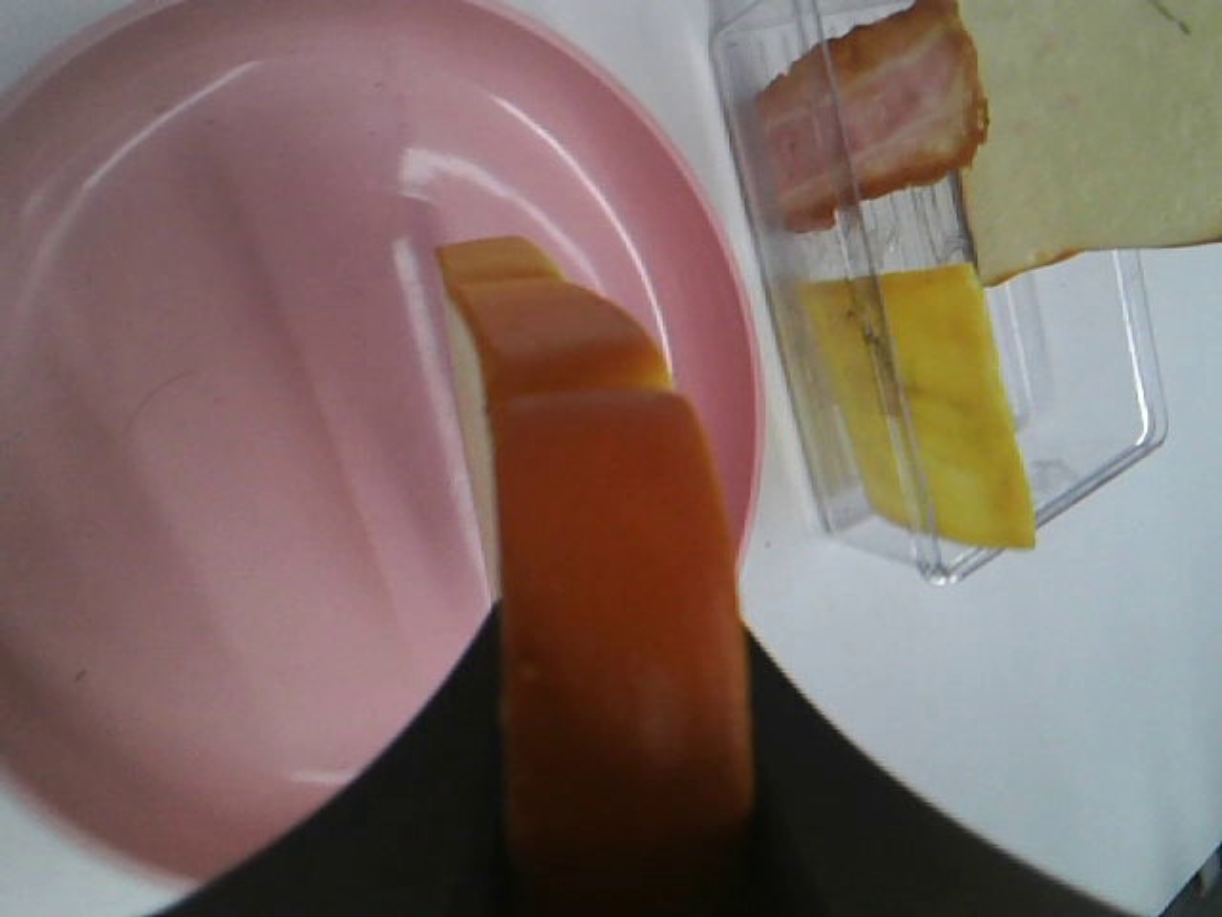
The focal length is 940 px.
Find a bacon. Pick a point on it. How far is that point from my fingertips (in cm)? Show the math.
Where the fingertips would meet: at (606, 664), depth ≈ 12.1 cm
Bacon: at (909, 125), depth ≈ 24.5 cm
Ahead = object depth - fingertip depth = 24.5 - 12.1 = 12.4 cm
Right of the fingertips ≈ 7.8 cm
Down from the fingertips ≈ -10.7 cm
Total distance = sqrt(ahead^2 + right^2 + down^2) = sqrt(12.4^2 + 7.8^2 + (-10.7)^2) = 18.1 cm
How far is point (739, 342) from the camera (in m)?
0.274
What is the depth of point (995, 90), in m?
0.332
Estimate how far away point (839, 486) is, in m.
0.325
